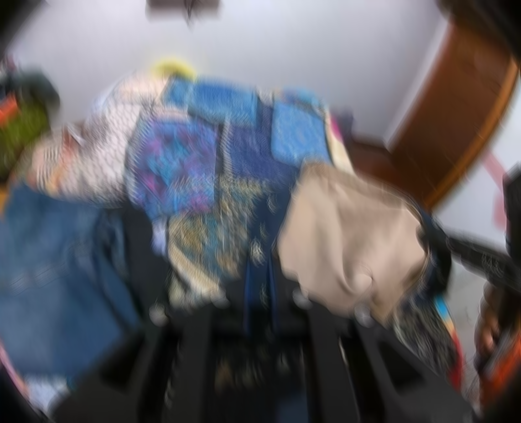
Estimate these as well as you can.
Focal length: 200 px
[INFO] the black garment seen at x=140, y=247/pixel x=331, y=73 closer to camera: The black garment seen at x=140, y=247
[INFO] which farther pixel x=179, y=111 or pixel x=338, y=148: Pixel x=338, y=148
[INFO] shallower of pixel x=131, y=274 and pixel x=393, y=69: Pixel x=131, y=274
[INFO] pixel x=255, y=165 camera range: 426 mm
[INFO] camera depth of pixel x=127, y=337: 49 mm
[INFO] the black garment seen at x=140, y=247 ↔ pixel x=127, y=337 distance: 200 mm
